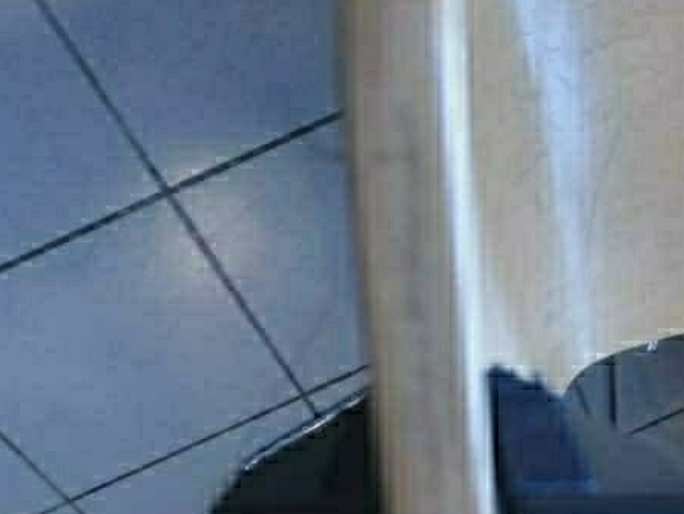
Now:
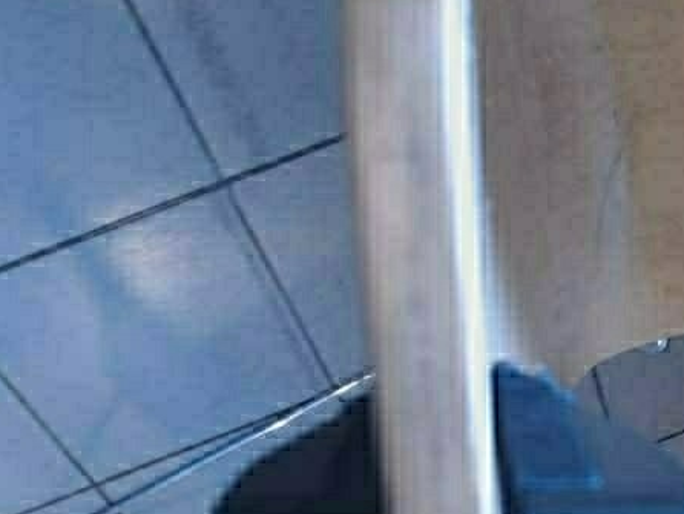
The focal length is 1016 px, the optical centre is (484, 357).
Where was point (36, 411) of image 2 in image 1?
[241, 309]
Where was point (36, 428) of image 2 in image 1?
[240, 327]
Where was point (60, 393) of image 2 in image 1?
[267, 288]
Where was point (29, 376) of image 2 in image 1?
[238, 270]
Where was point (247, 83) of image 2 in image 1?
out of view
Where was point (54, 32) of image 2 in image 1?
out of view
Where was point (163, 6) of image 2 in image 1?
out of view
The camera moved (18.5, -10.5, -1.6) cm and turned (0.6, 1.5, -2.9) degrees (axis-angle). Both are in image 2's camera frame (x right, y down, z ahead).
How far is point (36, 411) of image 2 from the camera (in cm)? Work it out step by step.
In image 1: (241, 309)
Lens distortion: small
Corrected for the turn = (241, 309) rotated by (-0.6, -1.5, 2.9) degrees = (215, 306)
Disparity in x = 215 − 36 = 179 px
Pixels from centre = 215 − 484 = -269 px
Depth = (focal length × move right − pixels from centre × move ahead) / disparity = (1016 × 18.5 − (-269) × (-1.6)) / 179 = (18796 − 430.4) / 179 = 18365.6 / 179 = 102.6 cm
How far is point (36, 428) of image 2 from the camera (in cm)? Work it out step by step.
In image 1: (240, 327)
Lens distortion: small
Corrected for the turn = (240, 327) rotated by (-0.6, -1.5, 2.9) degrees = (213, 324)
Disparity in x = 213 − 36 = 177 px
Pixels from centre = 213 − 484 = -271 px
Depth = (focal length × move right − pixels from centre × move ahead) / disparity = (1016 × 18.5 − (-271) × (-1.6)) / 177 = (18796 − 433.6) / 177 = 18362.4 / 177 = 103.7 cm
